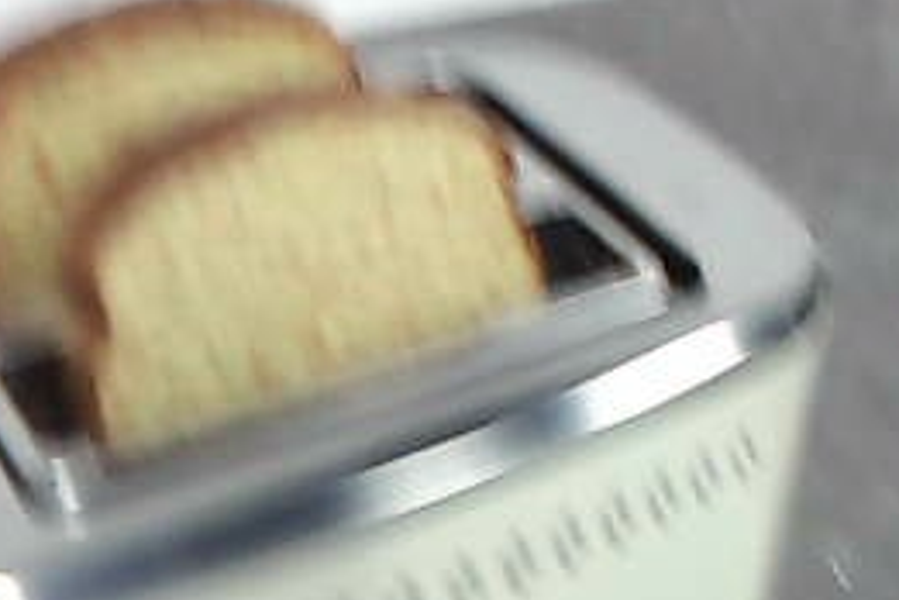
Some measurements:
Based on the photo, the length of the bread at (294,246) is estimated at 0.10 m.
A grasp on the bread at (294,246) requires a jaw opening of about 0.06 m.
